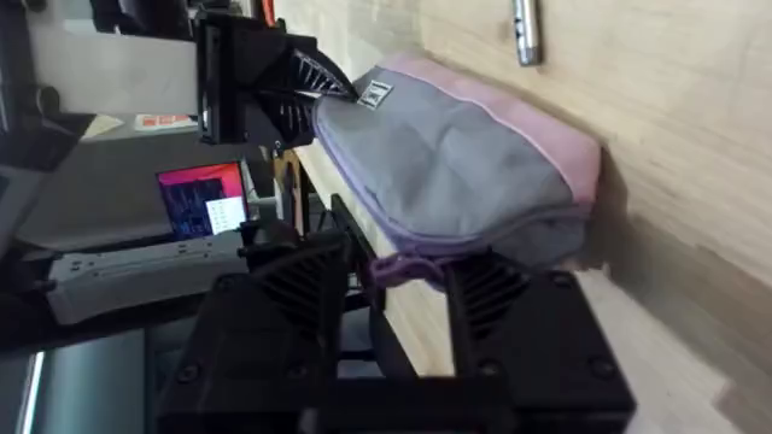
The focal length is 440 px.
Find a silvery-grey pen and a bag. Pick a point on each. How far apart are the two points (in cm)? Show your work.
Silvery-grey pen: pixel (532, 50), depth ~ 22.3 cm
Bag: pixel (467, 169), depth ~ 20.9 cm
Gap across the image ~ 7.1 cm
Depth gap = 22.3 - 20.9 = 1.4 cm
Straight-line distance = sqrt(gap across the image**2 + depth gap**2) = sqrt(7.1**2 + 1.4**2) = 7.2 cm
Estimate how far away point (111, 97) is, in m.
0.320
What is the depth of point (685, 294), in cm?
17.6
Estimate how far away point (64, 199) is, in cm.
284.8
